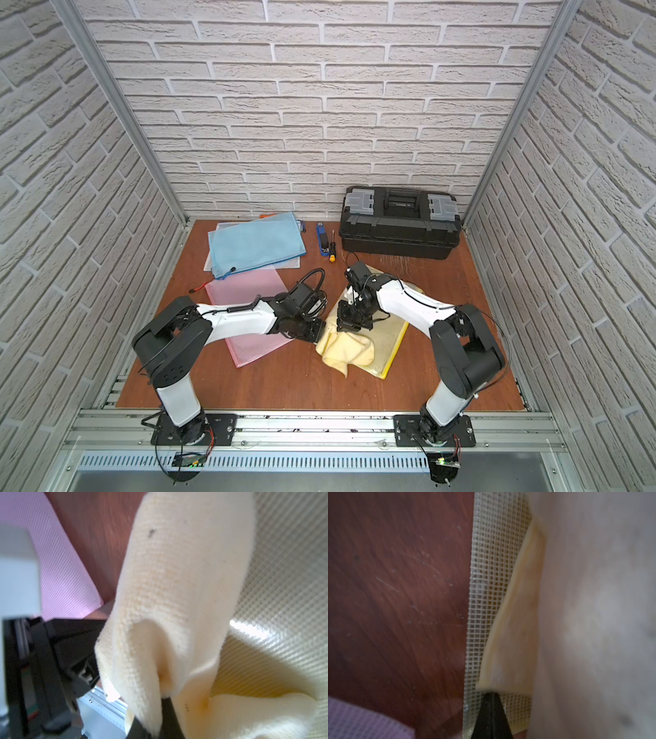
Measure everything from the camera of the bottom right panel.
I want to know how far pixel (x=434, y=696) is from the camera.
8.2 centimeters.

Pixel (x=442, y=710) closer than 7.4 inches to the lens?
Yes.

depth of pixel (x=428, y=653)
7.8 centimeters.

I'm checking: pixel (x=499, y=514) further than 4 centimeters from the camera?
Yes.

